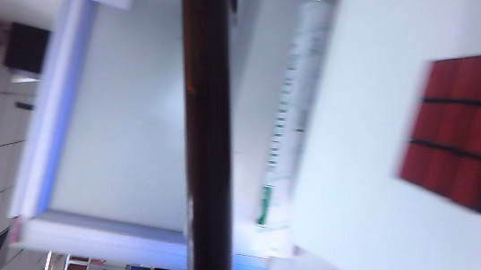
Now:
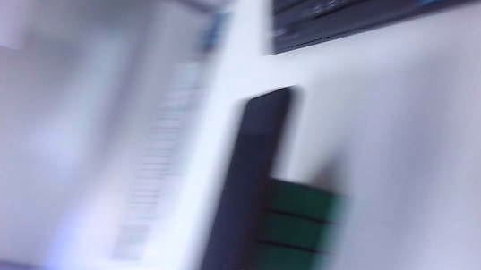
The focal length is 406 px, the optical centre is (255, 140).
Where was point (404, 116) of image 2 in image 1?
out of view
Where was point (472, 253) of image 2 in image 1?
out of view
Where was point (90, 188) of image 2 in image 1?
hidden
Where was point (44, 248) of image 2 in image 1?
[175, 214]
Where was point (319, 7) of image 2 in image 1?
out of view
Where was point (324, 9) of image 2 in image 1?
out of view
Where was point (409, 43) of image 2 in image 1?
out of view
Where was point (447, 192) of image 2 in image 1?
out of view
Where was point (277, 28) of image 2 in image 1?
out of view
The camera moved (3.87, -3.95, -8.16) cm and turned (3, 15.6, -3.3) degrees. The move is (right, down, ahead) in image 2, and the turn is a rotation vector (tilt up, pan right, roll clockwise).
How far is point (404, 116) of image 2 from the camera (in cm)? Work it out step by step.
Match in image 1: out of view, so can't triangulate
Depth by eye ≈ 24.2 cm
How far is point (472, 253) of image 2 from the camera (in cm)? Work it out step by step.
Match in image 1: out of view, so can't triangulate
Depth by eye ≈ 18.4 cm
